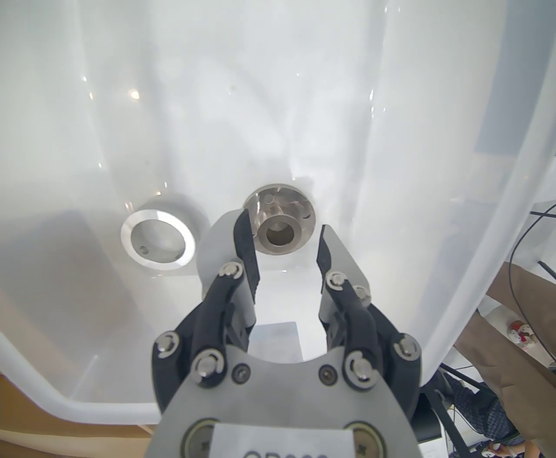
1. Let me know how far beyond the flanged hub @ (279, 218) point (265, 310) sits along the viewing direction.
Around 6.6 centimeters, I think.
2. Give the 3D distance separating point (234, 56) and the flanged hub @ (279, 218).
Approximately 9.8 centimeters.
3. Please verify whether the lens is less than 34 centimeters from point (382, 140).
yes
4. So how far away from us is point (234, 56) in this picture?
Depth: 11.4 centimeters.
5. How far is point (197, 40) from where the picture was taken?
That's 10.8 centimeters.
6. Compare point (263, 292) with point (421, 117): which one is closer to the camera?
Going with point (421, 117).
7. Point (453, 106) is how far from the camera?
Estimated at 13.6 centimeters.
